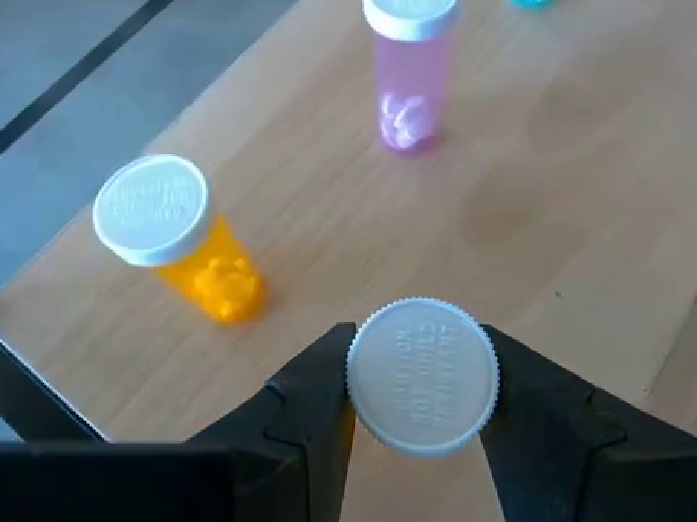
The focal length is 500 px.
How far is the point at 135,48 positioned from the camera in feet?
5.32

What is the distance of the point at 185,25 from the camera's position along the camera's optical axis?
1.64 m

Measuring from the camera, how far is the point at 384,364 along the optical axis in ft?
0.28

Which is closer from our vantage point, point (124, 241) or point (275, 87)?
point (124, 241)

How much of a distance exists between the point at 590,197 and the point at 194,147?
14.9 centimetres

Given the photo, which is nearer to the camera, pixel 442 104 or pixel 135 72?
pixel 442 104

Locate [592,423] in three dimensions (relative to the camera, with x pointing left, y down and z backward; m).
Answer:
(-0.032, 0.021, -0.063)

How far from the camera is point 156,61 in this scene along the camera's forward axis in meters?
1.59

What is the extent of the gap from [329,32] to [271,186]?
7.9 cm

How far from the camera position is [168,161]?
0.388 ft

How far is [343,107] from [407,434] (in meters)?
0.15

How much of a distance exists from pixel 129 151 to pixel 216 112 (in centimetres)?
139.5

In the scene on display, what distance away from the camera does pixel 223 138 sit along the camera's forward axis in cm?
19.6

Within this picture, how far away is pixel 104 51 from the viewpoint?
1.63 metres

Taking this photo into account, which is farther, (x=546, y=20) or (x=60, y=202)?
(x=60, y=202)

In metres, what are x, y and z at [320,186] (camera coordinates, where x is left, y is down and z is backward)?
(0.010, -0.027, -0.183)

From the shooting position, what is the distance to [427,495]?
14.0cm

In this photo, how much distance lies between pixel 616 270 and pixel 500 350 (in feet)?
0.31

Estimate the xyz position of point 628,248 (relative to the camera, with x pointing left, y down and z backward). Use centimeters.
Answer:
(-9.5, -0.4, -16.1)

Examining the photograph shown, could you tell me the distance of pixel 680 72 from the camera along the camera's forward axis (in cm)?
18.7

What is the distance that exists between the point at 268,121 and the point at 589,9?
144mm

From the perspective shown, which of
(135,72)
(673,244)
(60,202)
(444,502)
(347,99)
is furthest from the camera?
(135,72)

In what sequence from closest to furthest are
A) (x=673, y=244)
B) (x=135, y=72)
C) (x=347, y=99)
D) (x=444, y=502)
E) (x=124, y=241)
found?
1. (x=124, y=241)
2. (x=444, y=502)
3. (x=673, y=244)
4. (x=347, y=99)
5. (x=135, y=72)
